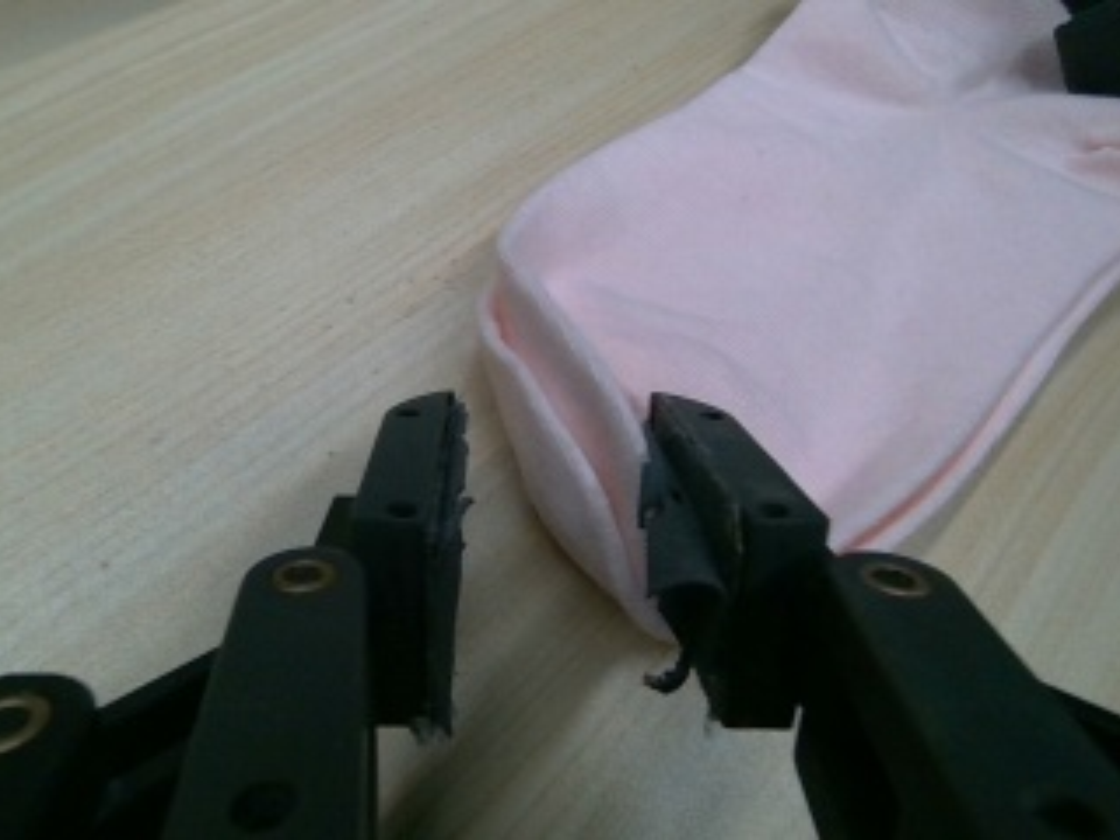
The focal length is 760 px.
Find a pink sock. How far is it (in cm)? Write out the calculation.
Location: (827, 257)
Endpoints: (673, 117), (995, 438)
Size in pixels = sqrt((995 - 673)^2 + (438 - 117)^2) = 455 px
True size ≈ 8.4 cm
Distance = focal length * true size / size in pixels = 760 * 8.4 / 455 = 14.0 cm
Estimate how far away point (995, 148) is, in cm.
16.5
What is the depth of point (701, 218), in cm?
13.5
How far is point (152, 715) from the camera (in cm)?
6.2
